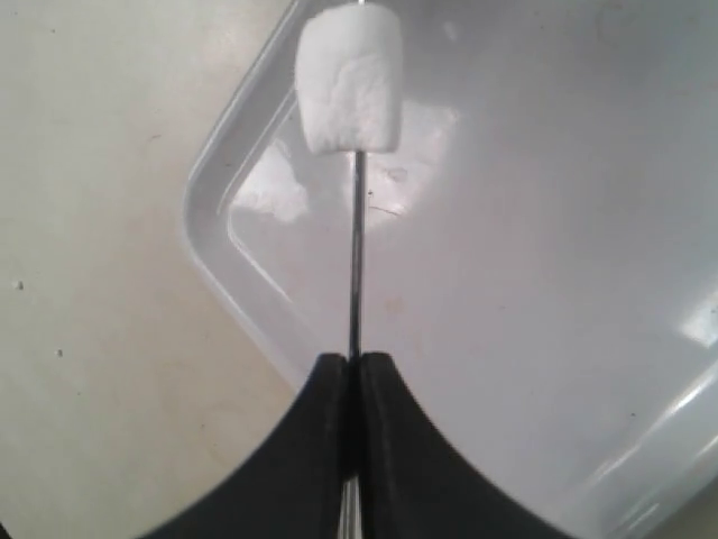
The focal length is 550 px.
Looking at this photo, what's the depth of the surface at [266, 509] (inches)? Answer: Around 2.5 in
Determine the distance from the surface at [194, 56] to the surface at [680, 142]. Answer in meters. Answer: Around 0.193 m
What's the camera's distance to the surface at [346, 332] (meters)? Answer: Around 0.203 m
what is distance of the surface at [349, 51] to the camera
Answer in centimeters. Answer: Around 9.9 cm
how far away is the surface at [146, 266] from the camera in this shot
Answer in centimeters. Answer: Around 25.7 cm
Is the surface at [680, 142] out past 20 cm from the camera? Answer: No
